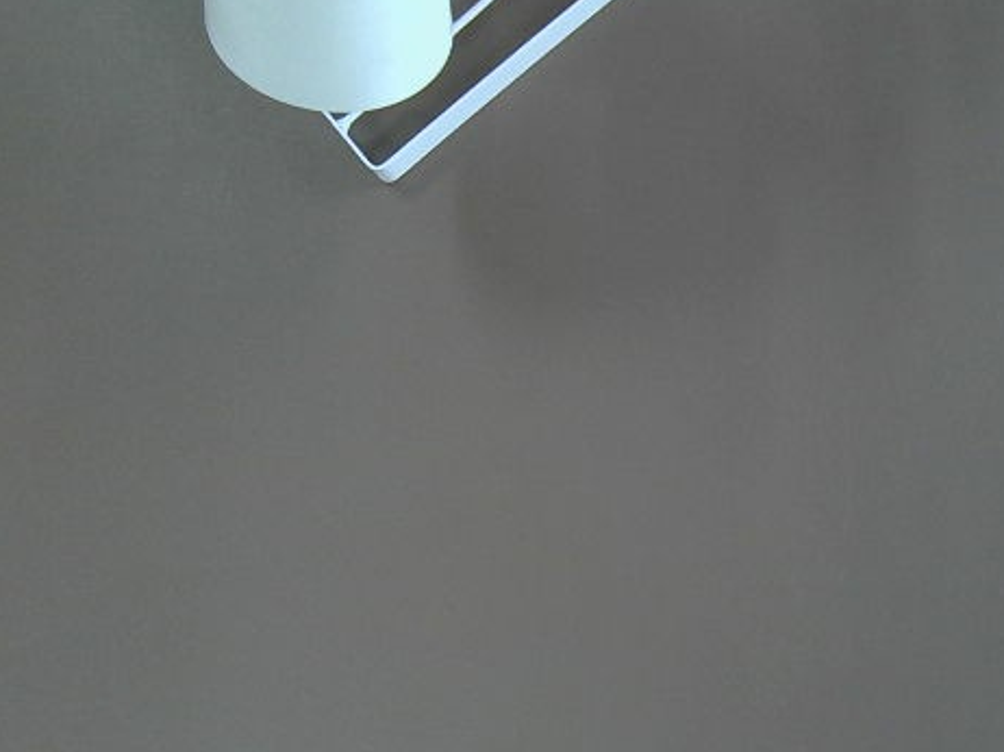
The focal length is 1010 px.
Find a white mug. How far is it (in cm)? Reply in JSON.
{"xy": [327, 31], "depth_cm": 28.2}
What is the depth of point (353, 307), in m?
0.406
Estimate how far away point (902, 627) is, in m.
0.378
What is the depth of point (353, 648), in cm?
39.7
